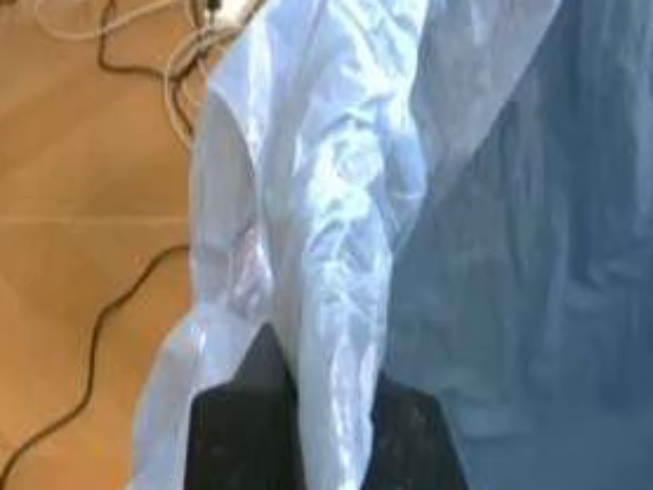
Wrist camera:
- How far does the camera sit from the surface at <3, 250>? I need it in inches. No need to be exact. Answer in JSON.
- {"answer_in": 50}
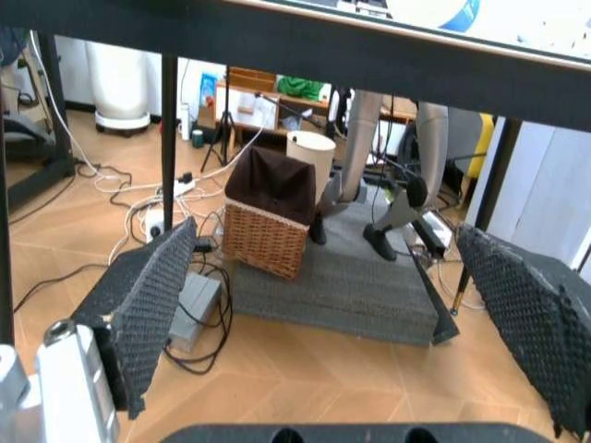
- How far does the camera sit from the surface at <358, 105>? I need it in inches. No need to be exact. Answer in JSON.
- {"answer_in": 40}
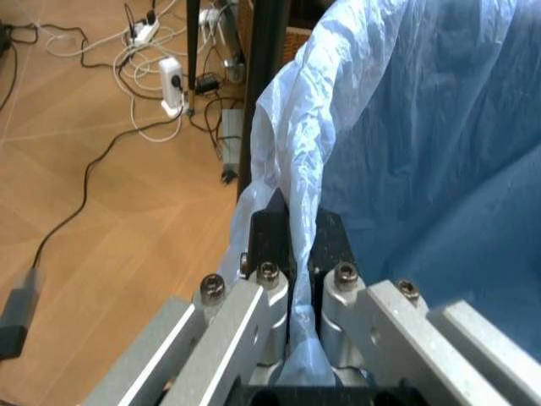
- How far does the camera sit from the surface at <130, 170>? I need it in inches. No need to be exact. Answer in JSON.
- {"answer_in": 39}
